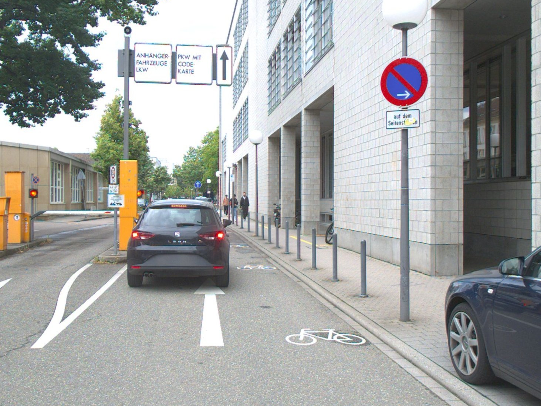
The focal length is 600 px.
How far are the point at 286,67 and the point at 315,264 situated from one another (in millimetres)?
17635

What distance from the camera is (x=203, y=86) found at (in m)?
16.8

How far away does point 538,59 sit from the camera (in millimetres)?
7877

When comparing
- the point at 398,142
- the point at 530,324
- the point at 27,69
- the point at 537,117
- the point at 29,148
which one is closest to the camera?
the point at 530,324

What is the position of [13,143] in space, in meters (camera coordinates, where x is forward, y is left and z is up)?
(42.01, 18.35, 4.05)

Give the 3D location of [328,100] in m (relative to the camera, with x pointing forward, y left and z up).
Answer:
(21.42, -2.07, 3.51)

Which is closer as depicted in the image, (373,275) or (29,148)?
(373,275)

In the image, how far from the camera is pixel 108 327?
6.97m

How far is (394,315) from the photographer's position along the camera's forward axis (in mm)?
7683

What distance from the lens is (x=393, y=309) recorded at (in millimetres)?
8036

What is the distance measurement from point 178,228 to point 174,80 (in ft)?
25.9

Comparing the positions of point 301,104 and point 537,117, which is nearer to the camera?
point 537,117

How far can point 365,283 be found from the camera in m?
10.5

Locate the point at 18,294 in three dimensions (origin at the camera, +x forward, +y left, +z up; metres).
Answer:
(9.09, 3.89, -1.34)

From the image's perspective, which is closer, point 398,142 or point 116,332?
point 116,332

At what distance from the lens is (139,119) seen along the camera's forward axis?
58.7 meters

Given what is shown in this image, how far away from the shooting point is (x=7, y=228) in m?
15.5

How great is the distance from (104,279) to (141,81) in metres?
7.22

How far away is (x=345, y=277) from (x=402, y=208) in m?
2.45

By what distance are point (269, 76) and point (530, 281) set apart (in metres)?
30.8

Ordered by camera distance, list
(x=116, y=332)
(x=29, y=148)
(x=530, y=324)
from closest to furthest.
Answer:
(x=530, y=324) → (x=116, y=332) → (x=29, y=148)

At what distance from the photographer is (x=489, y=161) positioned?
50.3 feet

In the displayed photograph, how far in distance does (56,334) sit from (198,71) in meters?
11.2
